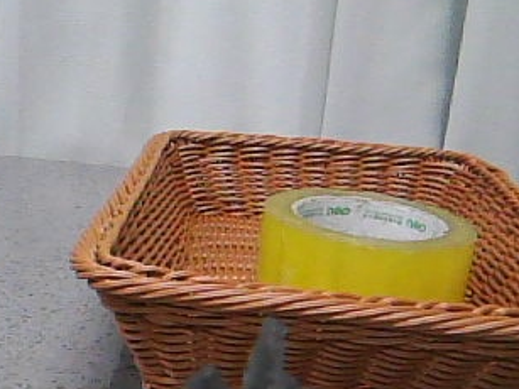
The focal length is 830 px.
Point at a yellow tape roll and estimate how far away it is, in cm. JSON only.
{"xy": [347, 241], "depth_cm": 38.6}
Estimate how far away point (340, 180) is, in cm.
61.6
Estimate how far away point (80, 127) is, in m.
0.780
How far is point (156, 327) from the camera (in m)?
0.317
